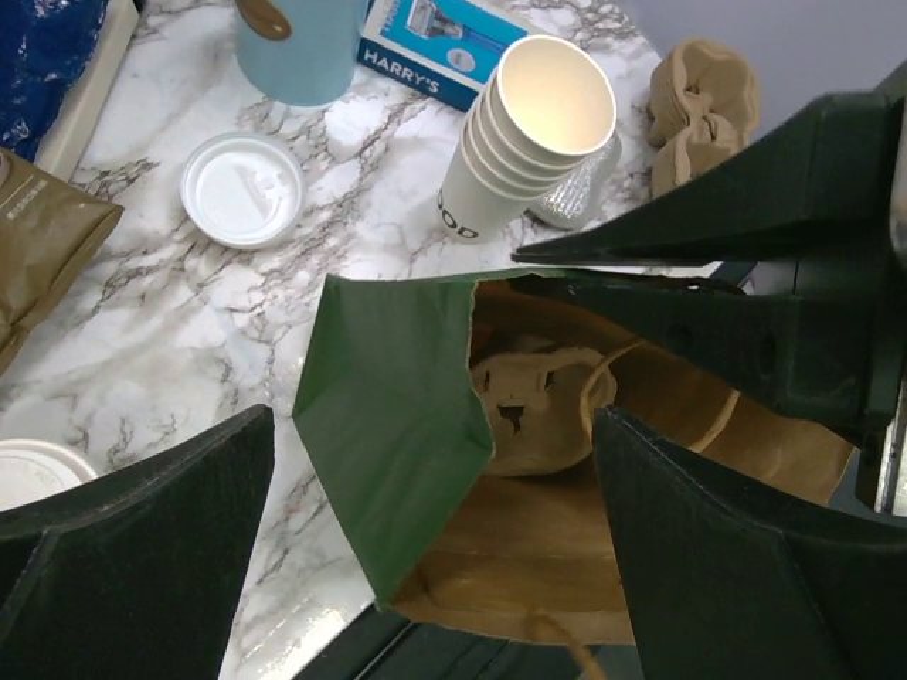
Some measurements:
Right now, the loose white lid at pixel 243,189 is 363 mm from the gripper tips.
